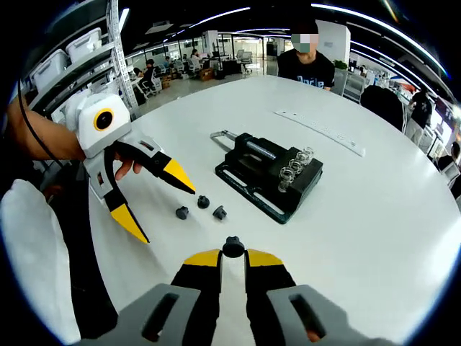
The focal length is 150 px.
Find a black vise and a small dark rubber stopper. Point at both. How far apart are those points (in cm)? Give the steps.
Black vise: pixel (270, 176), depth ≈ 20.8 cm
Small dark rubber stopper: pixel (233, 246), depth ≈ 12.1 cm
Difference across the image ≈ 7.9 cm
Depth difference = 20.8 - 12.1 = 8.7 cm
Distance = √(difference across the image² + depth difference²) = √(7.9² + 8.7²) = 11.8 cm
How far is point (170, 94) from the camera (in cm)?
312.9
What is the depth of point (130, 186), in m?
0.268
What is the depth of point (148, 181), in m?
0.272
